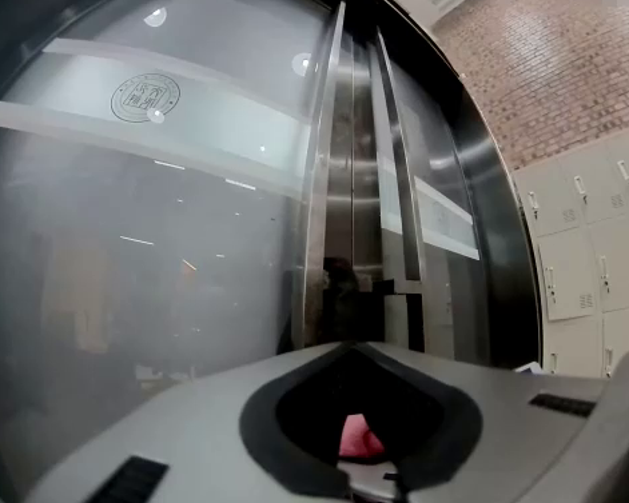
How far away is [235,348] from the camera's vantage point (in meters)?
0.269

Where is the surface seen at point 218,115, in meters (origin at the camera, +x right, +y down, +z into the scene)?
(-0.184, -0.247, 0.317)

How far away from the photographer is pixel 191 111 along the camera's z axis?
0.963 ft

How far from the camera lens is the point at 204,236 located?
28.0 cm

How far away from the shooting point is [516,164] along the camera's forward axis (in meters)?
1.051

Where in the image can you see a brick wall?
[574,68]

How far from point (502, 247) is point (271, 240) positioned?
1077 millimetres

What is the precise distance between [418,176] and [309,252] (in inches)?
24.23

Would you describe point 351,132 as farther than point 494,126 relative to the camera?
No

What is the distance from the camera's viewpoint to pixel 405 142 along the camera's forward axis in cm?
45.4

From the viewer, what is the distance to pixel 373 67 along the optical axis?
645mm

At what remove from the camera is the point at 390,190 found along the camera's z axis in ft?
1.682

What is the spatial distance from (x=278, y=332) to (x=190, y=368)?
135mm

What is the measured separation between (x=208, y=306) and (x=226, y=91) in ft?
1.318

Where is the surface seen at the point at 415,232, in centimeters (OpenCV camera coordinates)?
(21.1, -3.9, 38.6)

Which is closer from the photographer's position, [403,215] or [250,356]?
[250,356]

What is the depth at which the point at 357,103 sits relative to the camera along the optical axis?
517mm

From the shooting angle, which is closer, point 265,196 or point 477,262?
point 265,196
